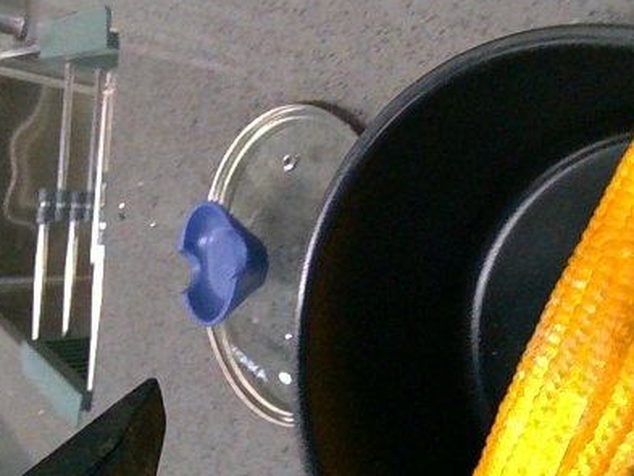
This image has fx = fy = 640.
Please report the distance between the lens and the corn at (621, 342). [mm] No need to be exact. 167 mm
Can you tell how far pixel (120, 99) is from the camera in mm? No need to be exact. 552 mm
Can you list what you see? A black pot, corn, a glass lid with a blue handle, a speckled worktop, and a metal rack at a sink
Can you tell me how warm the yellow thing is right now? No, I can't tell its temperature.
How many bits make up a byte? Eight
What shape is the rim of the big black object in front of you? Round
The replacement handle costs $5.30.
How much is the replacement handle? $5.30
